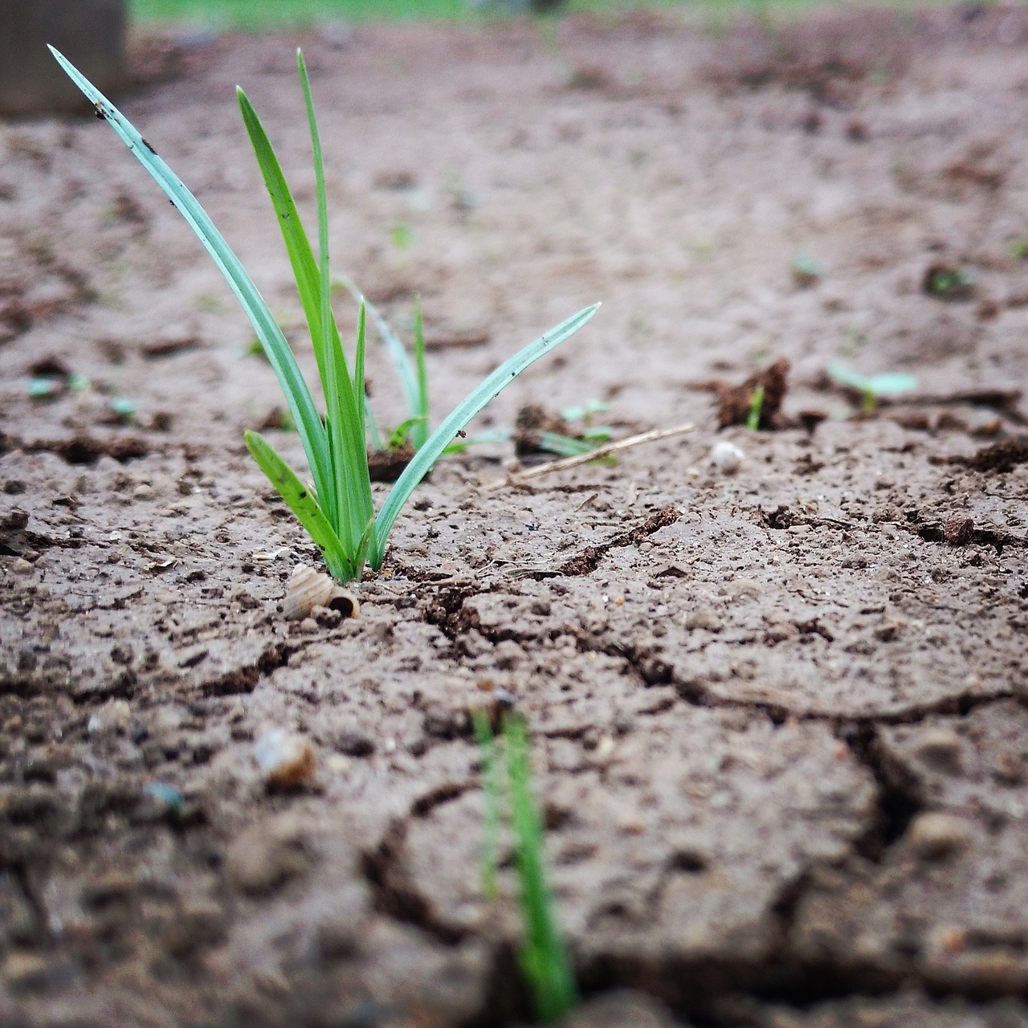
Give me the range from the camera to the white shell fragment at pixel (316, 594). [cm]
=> 17.7 cm
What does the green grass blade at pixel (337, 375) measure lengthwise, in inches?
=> 3.2 in
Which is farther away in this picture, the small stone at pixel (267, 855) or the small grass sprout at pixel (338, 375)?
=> the small grass sprout
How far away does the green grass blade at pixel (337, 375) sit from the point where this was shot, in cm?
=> 17.8 cm
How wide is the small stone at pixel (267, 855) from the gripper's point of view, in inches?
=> 0.3 in
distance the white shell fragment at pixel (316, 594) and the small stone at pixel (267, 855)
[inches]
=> 2.0 in
